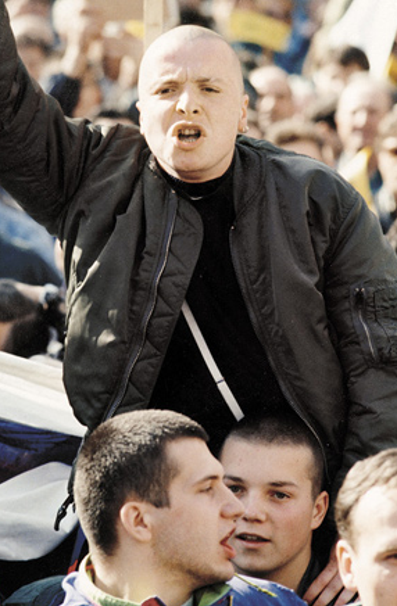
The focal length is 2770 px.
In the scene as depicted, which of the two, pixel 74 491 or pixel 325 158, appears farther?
pixel 325 158

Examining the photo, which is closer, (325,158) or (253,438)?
(253,438)

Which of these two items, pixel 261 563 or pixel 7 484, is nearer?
pixel 261 563

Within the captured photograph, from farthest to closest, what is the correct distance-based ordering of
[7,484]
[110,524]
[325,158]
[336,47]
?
[336,47] → [325,158] → [7,484] → [110,524]

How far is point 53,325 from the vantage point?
9.37 m

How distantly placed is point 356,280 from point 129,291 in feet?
1.73

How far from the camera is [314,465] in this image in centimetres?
627

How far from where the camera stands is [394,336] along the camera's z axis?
20.2 feet

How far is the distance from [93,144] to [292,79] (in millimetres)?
8900

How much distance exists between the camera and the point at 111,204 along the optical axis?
245 inches

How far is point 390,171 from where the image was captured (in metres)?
11.0

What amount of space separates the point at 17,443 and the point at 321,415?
1861 millimetres

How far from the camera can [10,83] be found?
589cm

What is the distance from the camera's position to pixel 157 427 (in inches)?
213

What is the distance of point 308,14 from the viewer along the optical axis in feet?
56.5

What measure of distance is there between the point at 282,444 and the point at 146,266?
1.67 ft

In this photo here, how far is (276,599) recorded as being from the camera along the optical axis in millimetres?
5736

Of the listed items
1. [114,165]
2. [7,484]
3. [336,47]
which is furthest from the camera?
[336,47]

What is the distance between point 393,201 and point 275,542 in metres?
4.86

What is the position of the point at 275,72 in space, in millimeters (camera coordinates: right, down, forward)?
(363, -1085, 13052)

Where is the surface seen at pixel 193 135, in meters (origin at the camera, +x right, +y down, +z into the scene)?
(-0.01, -0.37, 6.11)

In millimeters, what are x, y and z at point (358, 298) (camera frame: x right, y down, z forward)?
(359, -9, 6206)

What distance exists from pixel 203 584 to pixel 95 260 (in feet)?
3.77
